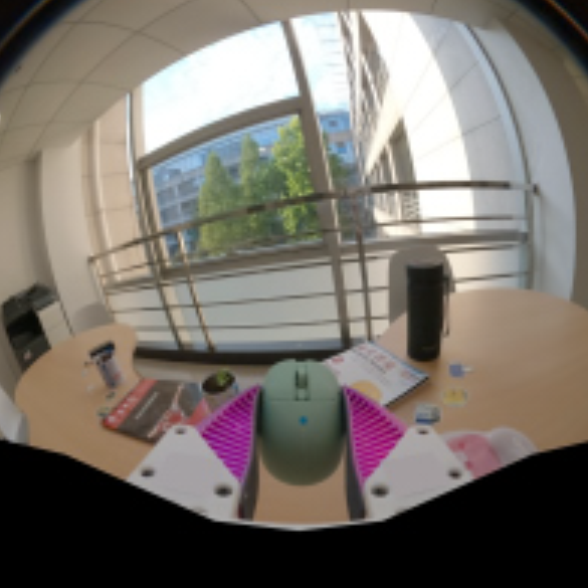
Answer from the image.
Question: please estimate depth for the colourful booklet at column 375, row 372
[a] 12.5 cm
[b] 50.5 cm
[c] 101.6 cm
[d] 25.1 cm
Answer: [b] 50.5 cm

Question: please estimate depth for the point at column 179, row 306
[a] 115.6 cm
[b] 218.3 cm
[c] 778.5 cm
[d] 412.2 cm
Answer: [b] 218.3 cm

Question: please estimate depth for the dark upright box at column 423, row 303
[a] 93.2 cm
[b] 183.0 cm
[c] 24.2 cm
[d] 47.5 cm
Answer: [d] 47.5 cm

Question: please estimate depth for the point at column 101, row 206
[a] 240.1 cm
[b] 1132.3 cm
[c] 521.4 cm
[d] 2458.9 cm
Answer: [a] 240.1 cm

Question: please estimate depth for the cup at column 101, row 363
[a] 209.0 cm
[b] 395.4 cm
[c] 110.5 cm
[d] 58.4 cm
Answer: [d] 58.4 cm

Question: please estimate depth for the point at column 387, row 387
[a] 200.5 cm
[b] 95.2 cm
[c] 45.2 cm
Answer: [c] 45.2 cm

